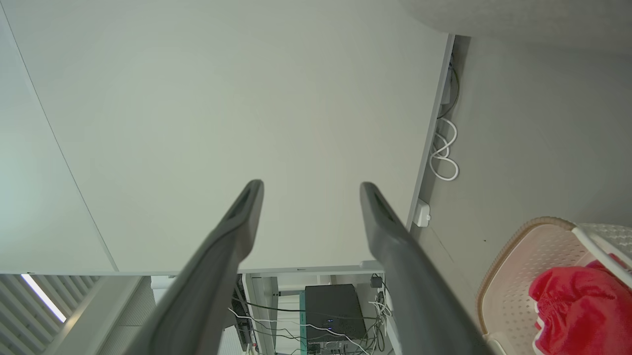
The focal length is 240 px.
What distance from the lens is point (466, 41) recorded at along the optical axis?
68.8 centimetres

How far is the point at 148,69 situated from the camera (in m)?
0.632

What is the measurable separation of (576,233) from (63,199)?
1.280m

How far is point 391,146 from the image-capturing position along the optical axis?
2.601 ft

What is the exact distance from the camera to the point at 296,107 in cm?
71.3

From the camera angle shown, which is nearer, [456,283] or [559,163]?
[559,163]

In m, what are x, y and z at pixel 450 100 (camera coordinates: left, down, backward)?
(-0.445, -0.247, -0.773)

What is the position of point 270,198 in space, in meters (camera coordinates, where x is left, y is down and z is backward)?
(0.151, 0.077, -0.855)

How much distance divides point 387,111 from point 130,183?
0.859 meters

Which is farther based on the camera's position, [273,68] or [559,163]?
[273,68]

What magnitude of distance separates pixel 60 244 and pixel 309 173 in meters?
0.992

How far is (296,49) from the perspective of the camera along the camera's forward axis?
0.640 metres

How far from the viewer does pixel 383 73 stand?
2.242 feet

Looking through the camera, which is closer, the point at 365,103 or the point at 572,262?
the point at 572,262

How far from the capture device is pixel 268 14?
0.597 metres

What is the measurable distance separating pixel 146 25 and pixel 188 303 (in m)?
0.770

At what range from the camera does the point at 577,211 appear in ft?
1.357

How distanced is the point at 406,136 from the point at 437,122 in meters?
0.166

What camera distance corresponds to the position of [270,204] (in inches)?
34.09

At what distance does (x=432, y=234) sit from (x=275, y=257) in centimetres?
62.5

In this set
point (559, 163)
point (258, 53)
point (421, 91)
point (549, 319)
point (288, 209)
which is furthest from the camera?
point (288, 209)

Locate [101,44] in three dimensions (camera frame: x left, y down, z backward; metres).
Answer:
(0.540, -0.338, -0.592)

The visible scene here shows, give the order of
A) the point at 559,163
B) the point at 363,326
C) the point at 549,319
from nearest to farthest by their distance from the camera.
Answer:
the point at 549,319 < the point at 559,163 < the point at 363,326
